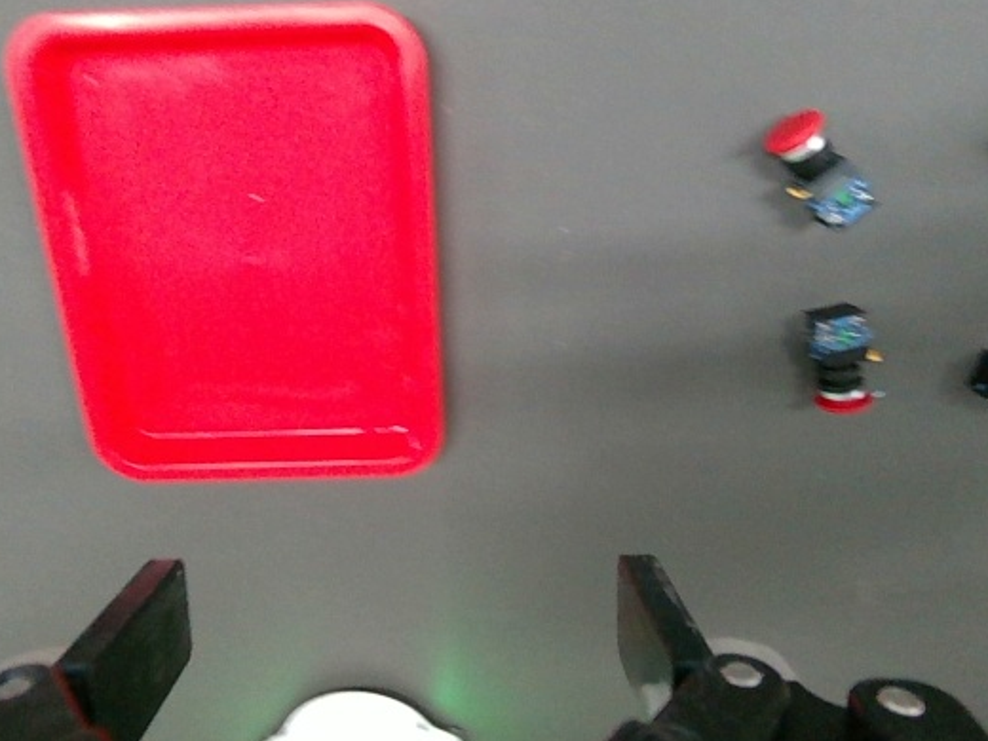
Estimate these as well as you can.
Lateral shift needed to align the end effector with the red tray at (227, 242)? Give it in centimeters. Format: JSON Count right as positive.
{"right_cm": -15}
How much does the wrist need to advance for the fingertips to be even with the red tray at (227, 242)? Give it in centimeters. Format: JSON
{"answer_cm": 37}
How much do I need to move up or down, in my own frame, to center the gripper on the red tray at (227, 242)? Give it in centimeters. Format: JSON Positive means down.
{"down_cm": -9}
